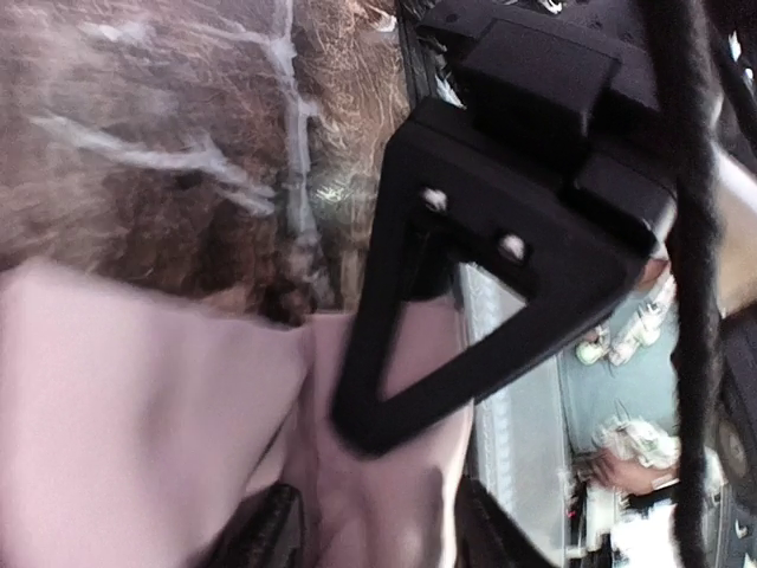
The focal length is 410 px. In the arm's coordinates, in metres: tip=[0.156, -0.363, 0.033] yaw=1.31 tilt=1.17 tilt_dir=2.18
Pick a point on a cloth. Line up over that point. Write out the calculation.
Cloth: at (154, 411)
Going straight down, the gripper lands at: (378, 500)
Offset right in the image ≈ -0.050 m
Offset up in the image ≈ 0.020 m
Image right, in the arm's axes = (cos(yaw), sin(yaw)) = (cos(1.31), sin(1.31)) = (0.258, 0.966)
Image up, in the arm's axes = (-sin(yaw), cos(yaw)) = (-0.966, 0.258)
Move = offset right · image right + offset up · image up = -0.050 · (0.258, 0.966) + 0.020 · (-0.966, 0.258) = (-0.032, -0.043) m
Target = tip + move = (0.156, -0.363) + (-0.032, -0.043) = (0.124, -0.406) m
Length of the move = √((-0.032)² + (-0.043)²) = 0.054 m
Lined up already (within 0.02 m)? 0.054 ≥ 0.02, so no
